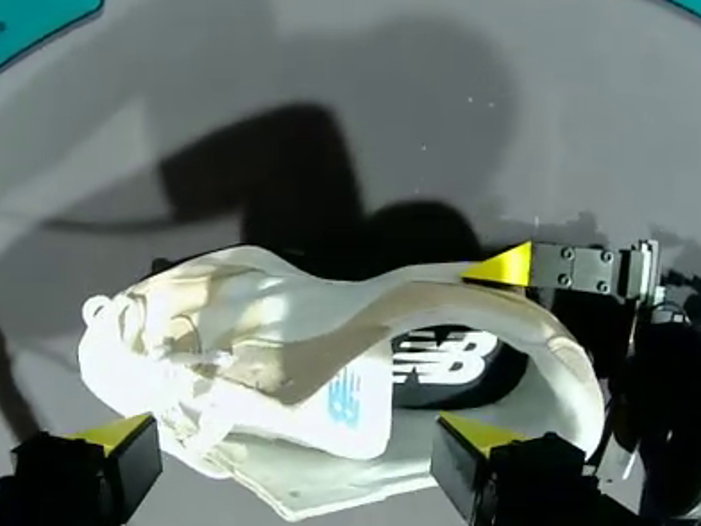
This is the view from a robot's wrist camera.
Which one is deeper in the image, the dark insole at (440, 358) or the surface at (156, 507)?
A) the surface at (156, 507)
B) the dark insole at (440, 358)
A

Which is closer: the surface at (36, 138), the surface at (551, 45)?
A) the surface at (551, 45)
B) the surface at (36, 138)
A

Let me check the distance from the dark insole at (440, 358) to the surface at (576, 258).
A) 12.0 cm
B) 5.7 cm
C) 17.4 cm
D) 8.3 cm
D

Distance of the surface at (36, 138) relative to the surface at (413, 228)?
A) 17.3 cm
B) 32.8 cm
B

Which has the lower depth value, the surface at (576, 258) or the surface at (413, 228)?
A) the surface at (576, 258)
B) the surface at (413, 228)
A

Depth of the surface at (263, 453) from the viewer?
A) 14.1 cm
B) 25.9 cm
A

What distance is the surface at (199, 439) from the camera at?
A) 6.4 cm
B) 3.0 cm
C) 13.8 cm
C

Using depth, how far is the surface at (156, 507) from the surface at (199, 439)?
A) 23.0 cm
B) 79.6 cm
C) 148.1 cm
D) 42.8 cm
A

